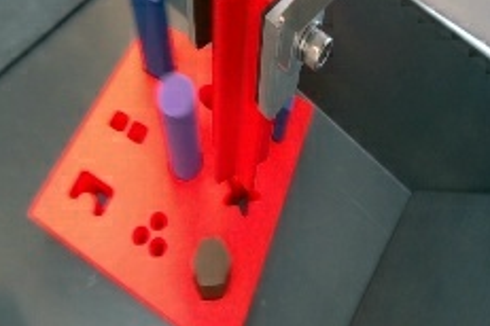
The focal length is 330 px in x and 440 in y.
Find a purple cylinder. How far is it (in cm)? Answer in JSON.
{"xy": [177, 100], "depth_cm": 27.3}
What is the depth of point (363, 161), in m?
0.423
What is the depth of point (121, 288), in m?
0.358
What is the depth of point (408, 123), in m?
0.375
